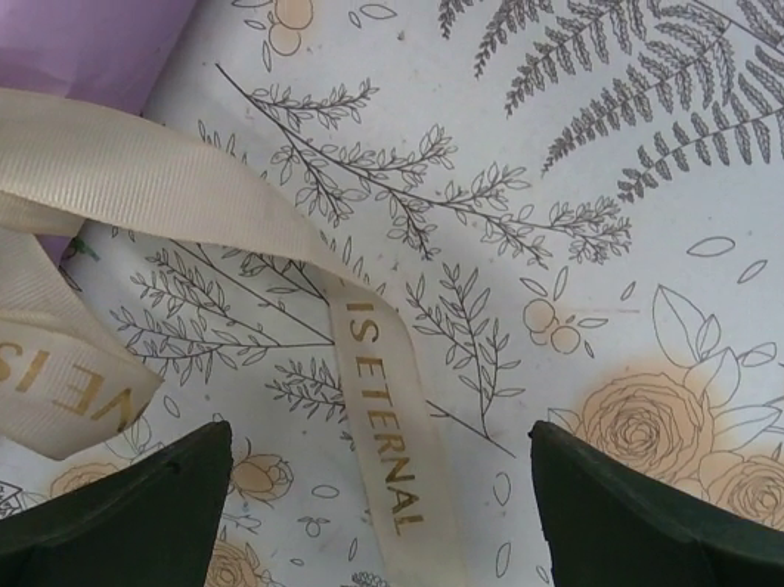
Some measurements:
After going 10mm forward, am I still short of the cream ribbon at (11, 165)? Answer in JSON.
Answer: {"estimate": true}
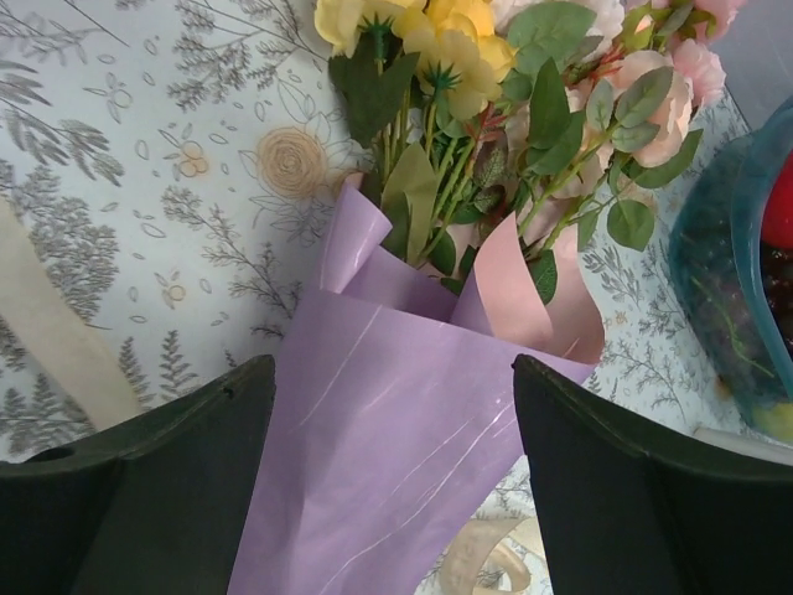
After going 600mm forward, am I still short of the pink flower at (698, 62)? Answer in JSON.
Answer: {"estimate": false}
